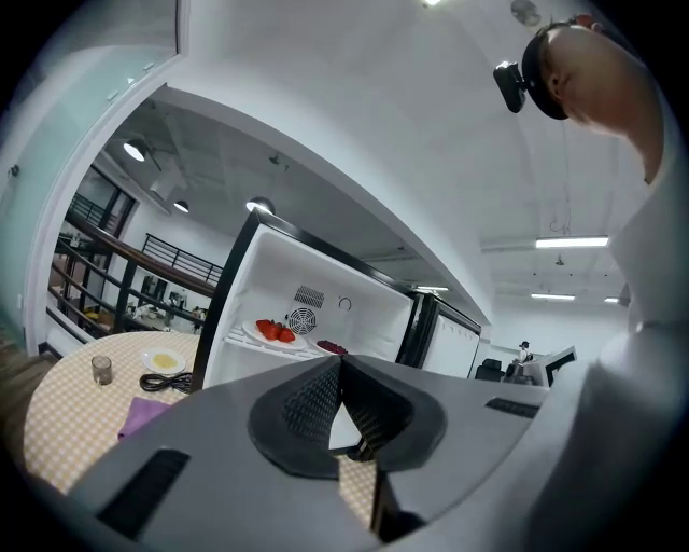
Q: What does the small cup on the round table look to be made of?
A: glass, or clear plastic
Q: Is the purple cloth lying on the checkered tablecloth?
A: yes, it is
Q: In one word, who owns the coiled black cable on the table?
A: unknown
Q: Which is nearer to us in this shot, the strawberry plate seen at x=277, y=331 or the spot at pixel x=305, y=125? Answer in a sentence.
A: For the strawberry plate seen at x=277, y=331 versus the spot at pixel x=305, y=125, closer to the camera is the strawberry plate seen at x=277, y=331.
